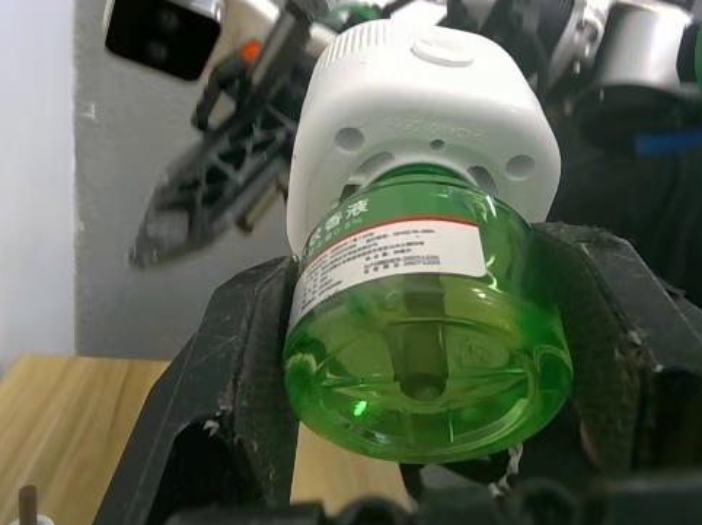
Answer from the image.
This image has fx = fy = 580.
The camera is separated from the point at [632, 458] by 6.8 cm.
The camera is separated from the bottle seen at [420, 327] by 8.1 cm.
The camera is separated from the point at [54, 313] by 65.1 cm.
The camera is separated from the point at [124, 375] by 48.2 cm.
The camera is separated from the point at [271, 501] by 7.3 cm.
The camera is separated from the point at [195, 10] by 20.5 cm.
